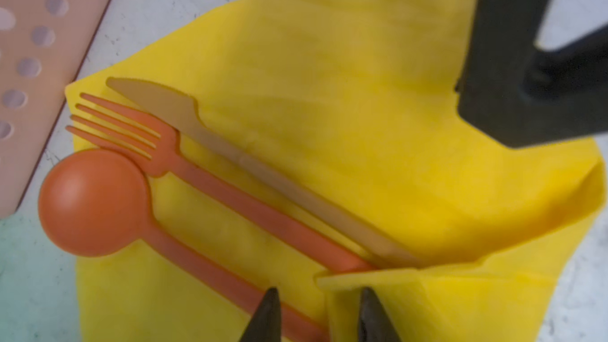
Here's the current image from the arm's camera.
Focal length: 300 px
Tapping the spoon @ <92, 202> on its left edge sends it which way, toward the centre or away from the centre of the image?
Answer: toward the centre
With x growing to the right, is centre_x minus the spoon @ <92, 202>'s x greater than zero?
Answer: yes
